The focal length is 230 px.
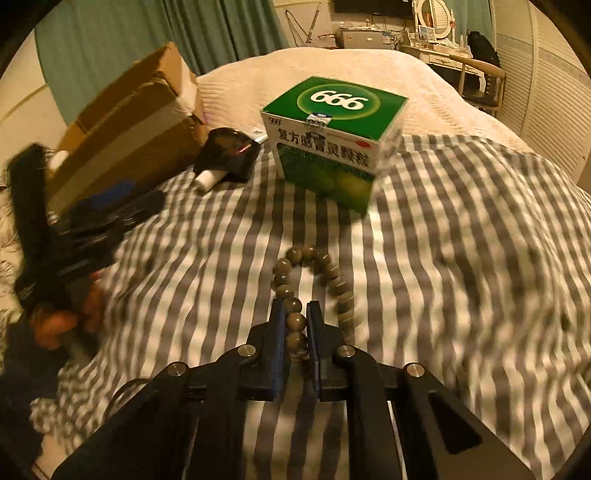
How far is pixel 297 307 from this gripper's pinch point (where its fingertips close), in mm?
3

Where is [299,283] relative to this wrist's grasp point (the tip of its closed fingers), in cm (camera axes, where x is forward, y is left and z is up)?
(2.4, -0.2, 1.3)

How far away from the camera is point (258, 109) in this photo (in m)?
0.292

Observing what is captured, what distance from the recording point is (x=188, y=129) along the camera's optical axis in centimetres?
22.5

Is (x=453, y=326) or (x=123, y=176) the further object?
(x=123, y=176)

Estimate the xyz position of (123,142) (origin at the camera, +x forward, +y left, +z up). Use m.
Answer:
(0.193, 0.204, 0.127)

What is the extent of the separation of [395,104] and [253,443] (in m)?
0.246

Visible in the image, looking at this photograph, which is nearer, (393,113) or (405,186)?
(393,113)

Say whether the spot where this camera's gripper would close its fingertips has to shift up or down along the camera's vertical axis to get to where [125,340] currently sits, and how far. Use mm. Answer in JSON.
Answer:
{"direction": "down", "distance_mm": 41}

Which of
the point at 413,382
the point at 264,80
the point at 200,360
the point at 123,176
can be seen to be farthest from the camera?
the point at 264,80

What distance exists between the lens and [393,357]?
0.364 feet

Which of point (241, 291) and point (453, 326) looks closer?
point (453, 326)

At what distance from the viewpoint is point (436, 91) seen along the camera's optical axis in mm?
315

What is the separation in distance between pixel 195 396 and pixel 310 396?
0.256 feet

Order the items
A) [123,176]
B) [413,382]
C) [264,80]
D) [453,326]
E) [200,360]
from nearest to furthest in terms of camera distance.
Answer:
[413,382] < [453,326] < [200,360] < [123,176] < [264,80]

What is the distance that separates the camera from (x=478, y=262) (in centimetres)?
11.5

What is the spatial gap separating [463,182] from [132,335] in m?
0.299

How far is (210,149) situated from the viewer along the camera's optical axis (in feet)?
0.696

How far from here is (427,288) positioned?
0.418 feet

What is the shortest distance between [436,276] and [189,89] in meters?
0.353

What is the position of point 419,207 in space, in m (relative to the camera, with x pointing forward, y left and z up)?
(0.159, -0.099, 0.033)

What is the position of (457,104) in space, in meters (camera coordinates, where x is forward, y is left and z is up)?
(0.296, -0.325, 0.288)

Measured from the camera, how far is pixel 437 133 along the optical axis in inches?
9.08

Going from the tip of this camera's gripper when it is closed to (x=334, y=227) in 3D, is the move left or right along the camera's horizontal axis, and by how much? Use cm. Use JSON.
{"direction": "right", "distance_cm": 2.9}

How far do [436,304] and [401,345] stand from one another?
0.111 ft

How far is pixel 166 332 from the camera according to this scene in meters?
0.145
